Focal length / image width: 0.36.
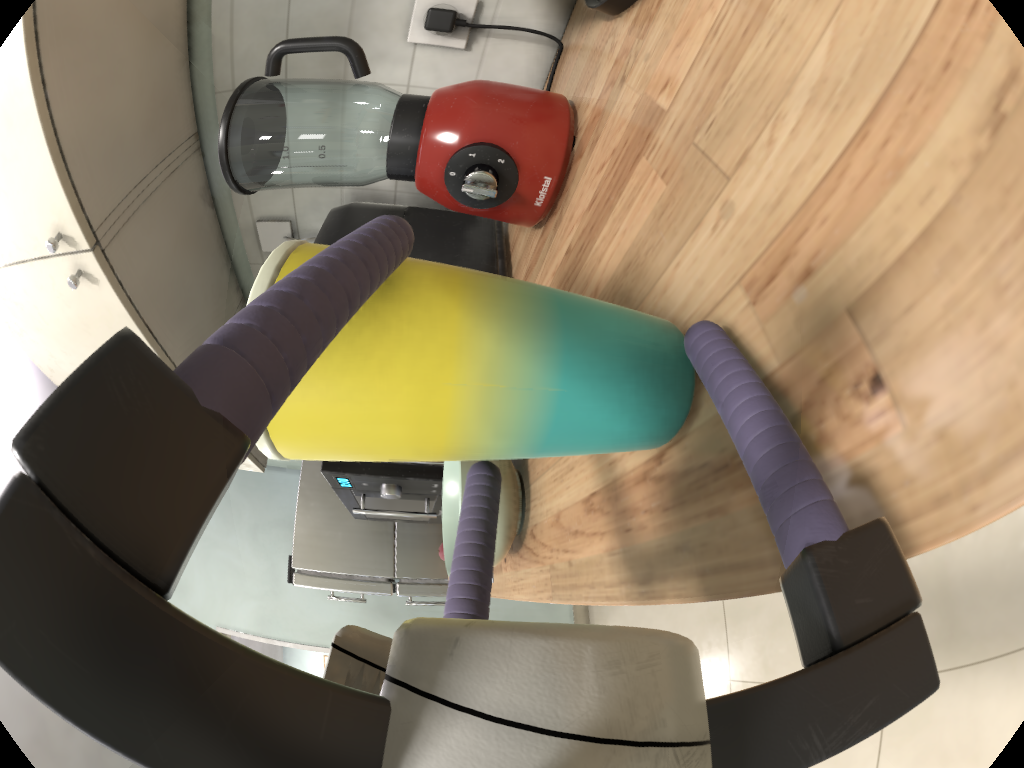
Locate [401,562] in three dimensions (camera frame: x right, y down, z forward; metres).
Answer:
(-0.378, 0.611, 1.124)

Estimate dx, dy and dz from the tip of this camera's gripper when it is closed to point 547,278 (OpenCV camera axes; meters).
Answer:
(0.030, -0.098, 0.226)

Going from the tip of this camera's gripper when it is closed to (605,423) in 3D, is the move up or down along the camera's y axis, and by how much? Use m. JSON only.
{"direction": "down", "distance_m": 0.026}

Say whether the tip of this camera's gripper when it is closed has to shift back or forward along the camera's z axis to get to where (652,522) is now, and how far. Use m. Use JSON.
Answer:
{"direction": "forward", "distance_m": 0.033}

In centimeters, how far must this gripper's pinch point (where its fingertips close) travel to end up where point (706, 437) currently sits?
8.5

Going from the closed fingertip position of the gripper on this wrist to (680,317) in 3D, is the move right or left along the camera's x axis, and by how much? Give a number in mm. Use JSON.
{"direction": "right", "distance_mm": 77}

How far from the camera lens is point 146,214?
1.035 feet

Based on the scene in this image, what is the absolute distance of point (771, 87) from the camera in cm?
9.3

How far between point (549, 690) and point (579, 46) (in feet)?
1.674

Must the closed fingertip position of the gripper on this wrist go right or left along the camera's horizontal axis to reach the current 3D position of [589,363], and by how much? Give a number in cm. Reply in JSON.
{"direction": "right", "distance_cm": 2.2}

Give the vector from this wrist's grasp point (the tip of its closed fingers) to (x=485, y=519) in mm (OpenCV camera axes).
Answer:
(-18, 67, 6)

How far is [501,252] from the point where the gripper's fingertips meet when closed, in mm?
427

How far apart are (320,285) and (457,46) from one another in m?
0.540

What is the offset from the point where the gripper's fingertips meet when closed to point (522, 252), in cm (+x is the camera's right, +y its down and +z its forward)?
(0.7, -16.5, 33.1)

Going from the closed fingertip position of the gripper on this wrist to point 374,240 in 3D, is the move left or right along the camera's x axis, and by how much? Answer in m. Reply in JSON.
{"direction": "left", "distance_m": 0.041}

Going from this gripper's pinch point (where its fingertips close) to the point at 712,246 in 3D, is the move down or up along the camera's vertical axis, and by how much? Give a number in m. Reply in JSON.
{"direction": "up", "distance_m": 0.053}

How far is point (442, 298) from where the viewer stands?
120mm

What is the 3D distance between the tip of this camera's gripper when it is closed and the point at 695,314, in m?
0.084

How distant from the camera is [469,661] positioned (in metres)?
0.032

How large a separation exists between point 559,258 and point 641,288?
0.152 meters
